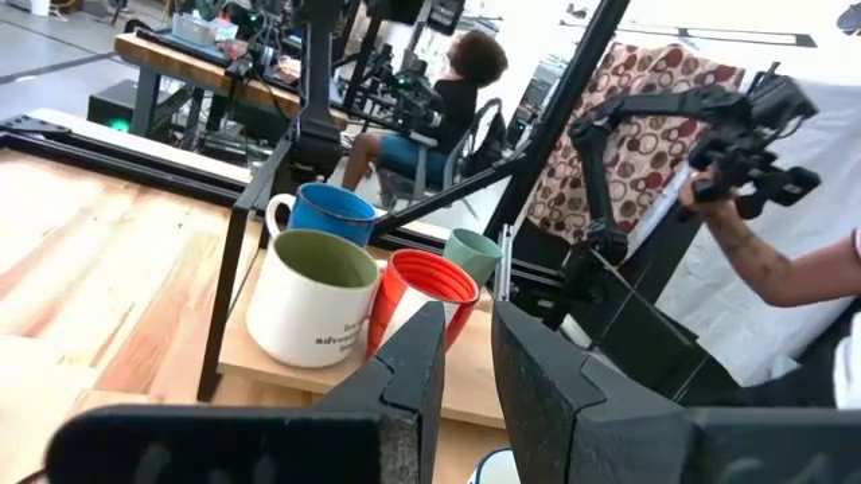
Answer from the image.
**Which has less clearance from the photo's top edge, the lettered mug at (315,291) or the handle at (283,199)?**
The handle

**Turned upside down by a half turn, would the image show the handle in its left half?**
No

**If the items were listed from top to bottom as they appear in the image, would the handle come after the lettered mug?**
No

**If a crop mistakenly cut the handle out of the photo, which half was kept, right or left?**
Right

